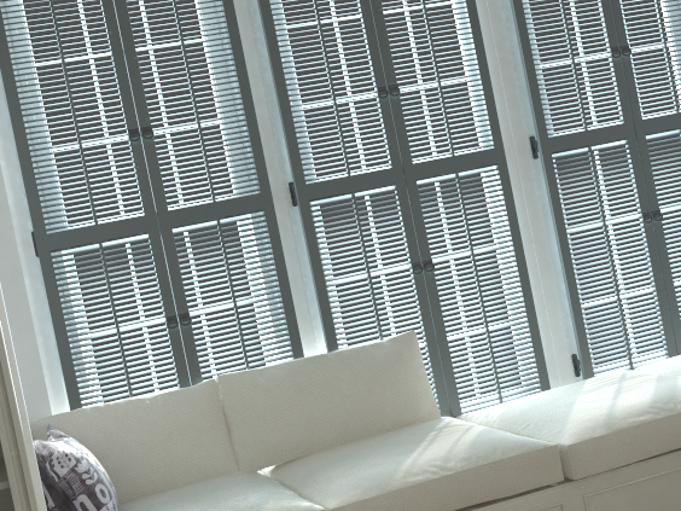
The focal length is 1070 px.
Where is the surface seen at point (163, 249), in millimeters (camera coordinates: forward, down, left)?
(3760, -21, 627)

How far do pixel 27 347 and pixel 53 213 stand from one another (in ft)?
1.56

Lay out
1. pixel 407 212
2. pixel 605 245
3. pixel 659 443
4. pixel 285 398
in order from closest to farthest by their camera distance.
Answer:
pixel 659 443 → pixel 285 398 → pixel 407 212 → pixel 605 245

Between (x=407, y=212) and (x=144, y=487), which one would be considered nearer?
(x=144, y=487)

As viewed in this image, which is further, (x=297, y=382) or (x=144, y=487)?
(x=297, y=382)

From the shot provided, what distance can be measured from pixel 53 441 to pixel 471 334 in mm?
1698

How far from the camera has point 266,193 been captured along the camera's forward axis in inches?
153

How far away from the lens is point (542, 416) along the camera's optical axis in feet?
12.2

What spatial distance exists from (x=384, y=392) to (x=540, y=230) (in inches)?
38.6

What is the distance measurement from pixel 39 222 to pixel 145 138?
0.48 meters

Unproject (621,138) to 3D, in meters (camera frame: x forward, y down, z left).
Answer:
(4.40, -0.47, -1.11)

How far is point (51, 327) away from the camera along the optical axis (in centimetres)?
366

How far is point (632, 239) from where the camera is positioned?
14.5 ft

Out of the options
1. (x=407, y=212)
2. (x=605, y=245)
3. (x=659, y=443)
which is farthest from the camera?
(x=605, y=245)

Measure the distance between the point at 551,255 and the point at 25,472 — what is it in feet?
8.24

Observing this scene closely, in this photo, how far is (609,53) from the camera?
173 inches

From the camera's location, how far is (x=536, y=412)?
3.80m

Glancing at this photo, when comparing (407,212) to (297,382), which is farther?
(407,212)

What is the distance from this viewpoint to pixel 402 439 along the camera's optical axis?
3695 mm

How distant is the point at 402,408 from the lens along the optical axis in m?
3.87

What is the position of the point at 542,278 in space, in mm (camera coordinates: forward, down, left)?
(4322, 91, -794)

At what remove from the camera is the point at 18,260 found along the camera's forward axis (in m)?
3.59

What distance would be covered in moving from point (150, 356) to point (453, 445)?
1129 mm
